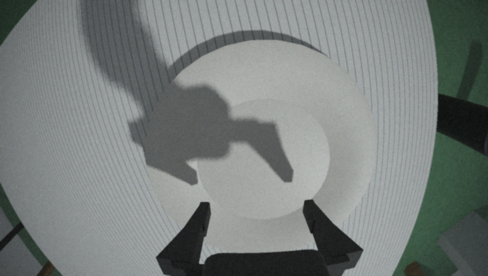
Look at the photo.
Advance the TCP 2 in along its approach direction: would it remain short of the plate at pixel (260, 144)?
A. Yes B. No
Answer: B. No
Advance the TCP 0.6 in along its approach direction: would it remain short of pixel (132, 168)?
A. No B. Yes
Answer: B. Yes
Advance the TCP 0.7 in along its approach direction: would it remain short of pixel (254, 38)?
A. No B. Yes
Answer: B. Yes
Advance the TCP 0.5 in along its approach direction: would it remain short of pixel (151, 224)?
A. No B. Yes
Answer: B. Yes
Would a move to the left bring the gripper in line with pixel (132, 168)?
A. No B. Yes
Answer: B. Yes
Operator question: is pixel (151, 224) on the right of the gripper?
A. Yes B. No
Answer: B. No
